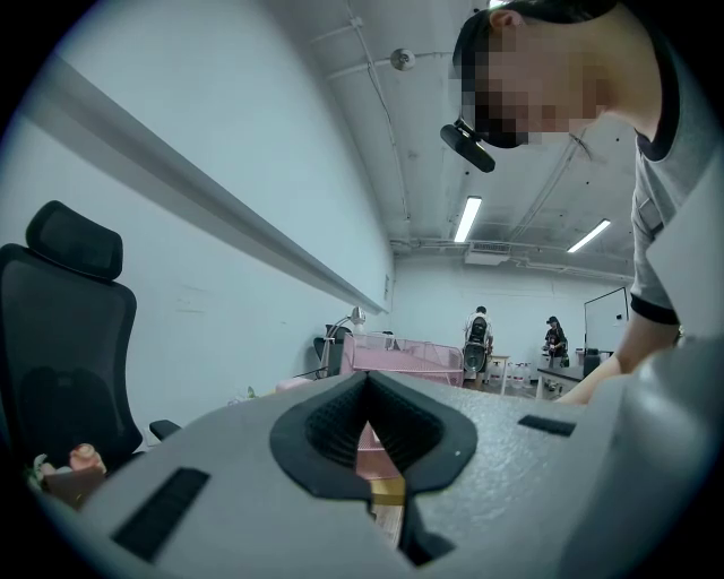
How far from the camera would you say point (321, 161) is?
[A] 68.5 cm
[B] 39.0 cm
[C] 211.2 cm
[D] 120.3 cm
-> [D]
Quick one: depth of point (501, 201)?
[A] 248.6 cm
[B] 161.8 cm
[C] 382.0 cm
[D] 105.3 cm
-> [A]
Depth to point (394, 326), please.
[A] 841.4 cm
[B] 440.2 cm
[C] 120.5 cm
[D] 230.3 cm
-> [B]
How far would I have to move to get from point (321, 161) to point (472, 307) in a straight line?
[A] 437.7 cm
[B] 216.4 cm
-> [A]
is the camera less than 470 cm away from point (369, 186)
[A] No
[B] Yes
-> [B]
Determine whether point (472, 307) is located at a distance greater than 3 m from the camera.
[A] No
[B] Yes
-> [B]
